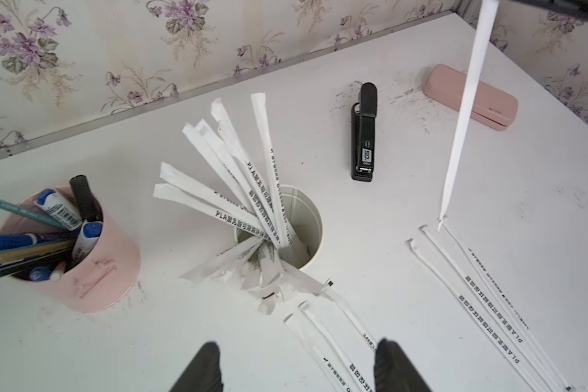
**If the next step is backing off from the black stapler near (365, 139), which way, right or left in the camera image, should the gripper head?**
Left

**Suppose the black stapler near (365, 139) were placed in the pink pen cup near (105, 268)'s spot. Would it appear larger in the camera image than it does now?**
Yes

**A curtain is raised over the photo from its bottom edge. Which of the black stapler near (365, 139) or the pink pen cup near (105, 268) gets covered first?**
The pink pen cup

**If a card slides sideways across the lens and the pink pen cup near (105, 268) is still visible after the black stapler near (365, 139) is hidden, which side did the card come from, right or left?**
Right

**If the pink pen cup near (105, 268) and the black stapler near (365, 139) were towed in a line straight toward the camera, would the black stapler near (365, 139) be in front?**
No

